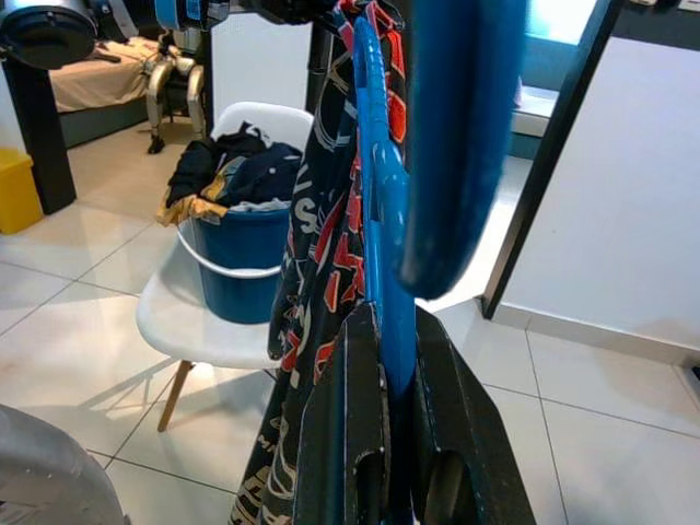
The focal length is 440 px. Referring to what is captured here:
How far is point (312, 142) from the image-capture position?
0.30m

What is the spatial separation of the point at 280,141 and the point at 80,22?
70.2cm

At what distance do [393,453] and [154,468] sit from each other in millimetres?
1106

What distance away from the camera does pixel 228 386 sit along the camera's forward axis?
3.835 feet

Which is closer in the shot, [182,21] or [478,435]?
[478,435]

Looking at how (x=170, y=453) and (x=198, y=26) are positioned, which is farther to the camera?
(x=170, y=453)

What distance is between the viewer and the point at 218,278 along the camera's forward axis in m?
0.89

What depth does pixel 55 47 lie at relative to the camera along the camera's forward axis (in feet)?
1.12

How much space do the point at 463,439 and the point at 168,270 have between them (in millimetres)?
1043

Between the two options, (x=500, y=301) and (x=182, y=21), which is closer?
(x=182, y=21)

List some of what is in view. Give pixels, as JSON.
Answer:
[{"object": "garment", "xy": [329, 251]}, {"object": "blue hanger", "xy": [376, 208]}]

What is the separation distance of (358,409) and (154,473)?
3.624 feet

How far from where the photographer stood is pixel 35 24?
32.5cm

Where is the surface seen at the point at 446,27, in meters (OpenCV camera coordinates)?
(0.016, -0.038, 0.074)

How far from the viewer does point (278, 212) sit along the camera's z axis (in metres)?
0.84

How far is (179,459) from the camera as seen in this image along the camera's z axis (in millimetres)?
997

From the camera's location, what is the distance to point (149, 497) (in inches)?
36.33

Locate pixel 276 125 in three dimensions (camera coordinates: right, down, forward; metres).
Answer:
(-0.174, -0.295, 1.028)
